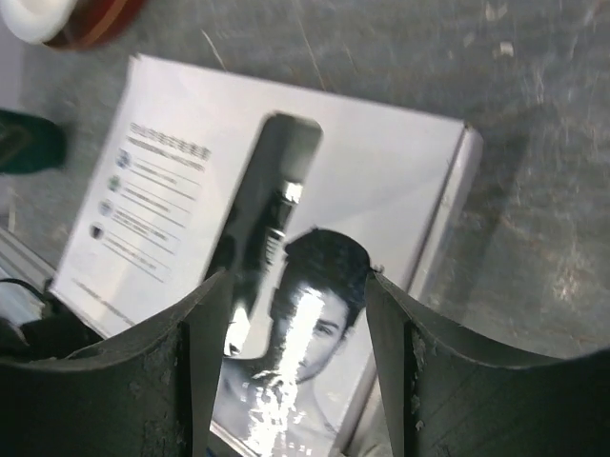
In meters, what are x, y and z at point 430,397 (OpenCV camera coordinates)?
(0.026, 0.035, 0.077)

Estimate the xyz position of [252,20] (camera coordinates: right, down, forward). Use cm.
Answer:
(-4.3, -17.7, 31.3)

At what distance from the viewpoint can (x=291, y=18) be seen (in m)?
0.294

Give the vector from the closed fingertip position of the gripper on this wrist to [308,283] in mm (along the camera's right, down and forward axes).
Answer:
(5, 10, 63)

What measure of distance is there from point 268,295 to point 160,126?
153 mm

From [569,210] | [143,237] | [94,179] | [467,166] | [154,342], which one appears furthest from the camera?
[94,179]

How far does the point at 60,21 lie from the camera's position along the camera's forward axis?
384 millimetres

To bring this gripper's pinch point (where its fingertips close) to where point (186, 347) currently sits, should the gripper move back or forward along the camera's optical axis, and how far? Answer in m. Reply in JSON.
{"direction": "back", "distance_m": 0.058}

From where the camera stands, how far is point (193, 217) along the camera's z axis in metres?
0.252

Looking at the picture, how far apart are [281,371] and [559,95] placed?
0.224m

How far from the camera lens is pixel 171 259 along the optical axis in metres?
0.256

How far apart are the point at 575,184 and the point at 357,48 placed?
167 millimetres

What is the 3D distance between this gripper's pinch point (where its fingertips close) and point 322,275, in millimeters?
61

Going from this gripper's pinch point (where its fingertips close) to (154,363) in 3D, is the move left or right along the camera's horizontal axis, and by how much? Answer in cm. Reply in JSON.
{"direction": "left", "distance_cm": 2.7}

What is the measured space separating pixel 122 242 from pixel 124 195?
0.036 m

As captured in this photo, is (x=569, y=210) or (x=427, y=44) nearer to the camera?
(x=569, y=210)

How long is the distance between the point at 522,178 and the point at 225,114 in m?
0.192

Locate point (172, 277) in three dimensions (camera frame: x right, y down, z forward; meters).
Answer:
(-0.089, 0.033, 0.253)

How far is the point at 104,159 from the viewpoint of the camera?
29.9cm

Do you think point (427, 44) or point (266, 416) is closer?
point (266, 416)

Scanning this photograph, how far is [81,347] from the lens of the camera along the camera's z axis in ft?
1.446

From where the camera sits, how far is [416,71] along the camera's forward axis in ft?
0.816

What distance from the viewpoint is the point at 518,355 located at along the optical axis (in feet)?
0.227

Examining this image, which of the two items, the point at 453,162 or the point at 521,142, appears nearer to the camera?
the point at 453,162

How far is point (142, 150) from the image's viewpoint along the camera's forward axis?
0.920ft

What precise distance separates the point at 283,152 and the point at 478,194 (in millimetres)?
127

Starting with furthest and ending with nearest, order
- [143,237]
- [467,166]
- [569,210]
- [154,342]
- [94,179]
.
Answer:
[94,179]
[143,237]
[569,210]
[467,166]
[154,342]
